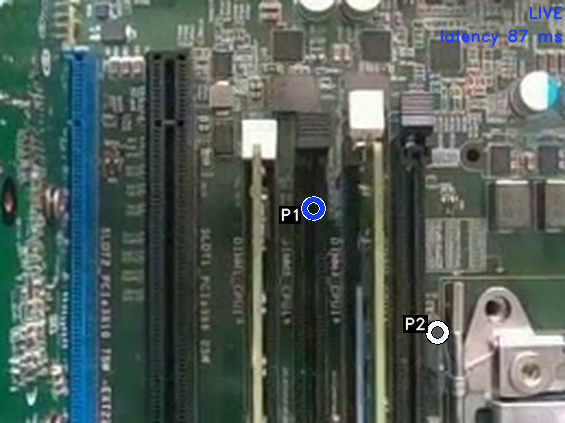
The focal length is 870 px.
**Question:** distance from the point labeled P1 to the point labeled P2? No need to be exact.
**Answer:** 37mm

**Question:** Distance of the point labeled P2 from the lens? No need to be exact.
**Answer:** 180mm

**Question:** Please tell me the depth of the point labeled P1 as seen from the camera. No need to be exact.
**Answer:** 176mm

